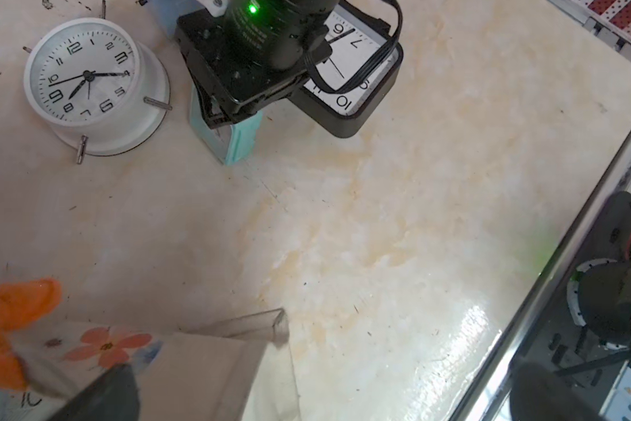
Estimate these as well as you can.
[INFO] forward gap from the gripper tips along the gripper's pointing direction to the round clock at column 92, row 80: 29 centimeters
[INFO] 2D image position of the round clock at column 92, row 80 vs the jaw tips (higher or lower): higher
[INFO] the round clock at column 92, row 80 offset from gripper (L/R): 21 centimeters left
